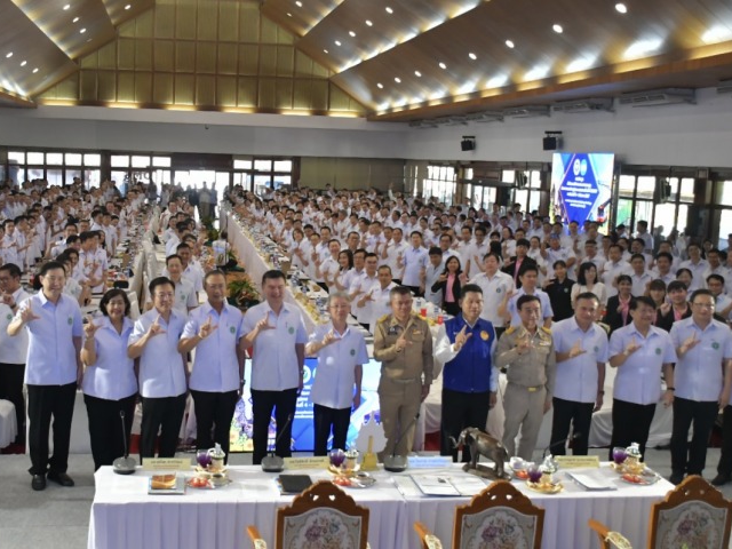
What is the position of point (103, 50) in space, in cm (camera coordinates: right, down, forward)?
(-1036, -883, 3712)

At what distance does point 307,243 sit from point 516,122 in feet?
41.2

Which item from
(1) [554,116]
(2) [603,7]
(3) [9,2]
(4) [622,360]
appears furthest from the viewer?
(1) [554,116]

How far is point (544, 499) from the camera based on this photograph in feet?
17.3

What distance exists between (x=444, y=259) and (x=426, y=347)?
682 centimetres

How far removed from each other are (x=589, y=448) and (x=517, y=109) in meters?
16.0

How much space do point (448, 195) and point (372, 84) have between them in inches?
193

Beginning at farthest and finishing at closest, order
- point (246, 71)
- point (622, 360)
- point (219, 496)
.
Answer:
point (246, 71) > point (622, 360) > point (219, 496)

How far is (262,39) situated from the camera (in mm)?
37865

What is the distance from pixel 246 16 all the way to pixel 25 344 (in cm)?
3139

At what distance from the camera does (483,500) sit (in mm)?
4730

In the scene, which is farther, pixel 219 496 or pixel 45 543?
pixel 45 543

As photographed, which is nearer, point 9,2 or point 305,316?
point 305,316

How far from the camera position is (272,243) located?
17.8m

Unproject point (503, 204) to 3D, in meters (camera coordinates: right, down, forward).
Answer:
(4.07, -2.08, 27.42)

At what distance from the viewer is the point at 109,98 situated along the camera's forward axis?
1477 inches

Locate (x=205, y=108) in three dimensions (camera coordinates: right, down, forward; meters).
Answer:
(-6.43, -6.66, 37.50)

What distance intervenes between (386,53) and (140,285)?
13.9 metres

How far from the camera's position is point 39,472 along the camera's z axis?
6996 millimetres

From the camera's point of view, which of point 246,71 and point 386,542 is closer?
point 386,542

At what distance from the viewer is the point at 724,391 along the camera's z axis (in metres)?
7.37

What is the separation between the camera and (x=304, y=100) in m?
38.4

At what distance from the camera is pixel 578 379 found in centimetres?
714
